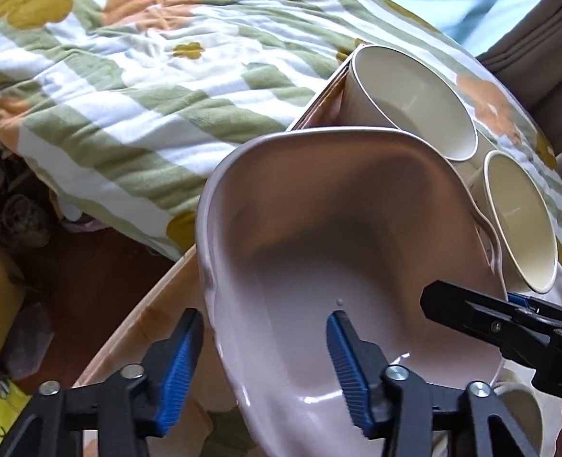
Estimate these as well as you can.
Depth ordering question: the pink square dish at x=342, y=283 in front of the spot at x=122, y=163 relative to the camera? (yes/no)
Yes
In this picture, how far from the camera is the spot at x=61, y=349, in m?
0.654
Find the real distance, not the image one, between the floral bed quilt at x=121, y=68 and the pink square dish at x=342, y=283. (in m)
0.565
